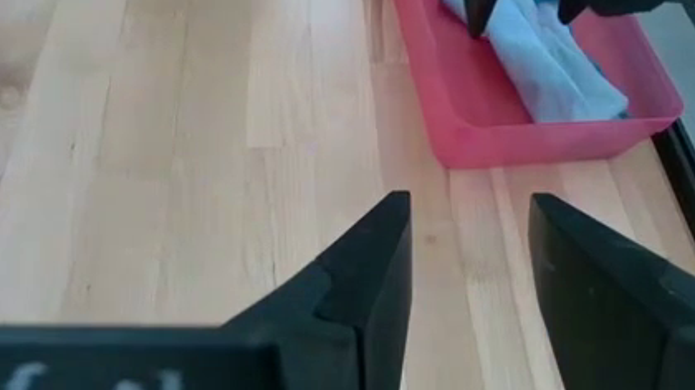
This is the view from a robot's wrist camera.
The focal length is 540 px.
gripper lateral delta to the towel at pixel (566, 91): 11.3 cm to the right
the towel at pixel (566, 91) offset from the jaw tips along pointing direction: 31.4 cm
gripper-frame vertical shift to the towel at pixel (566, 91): 6.0 cm down
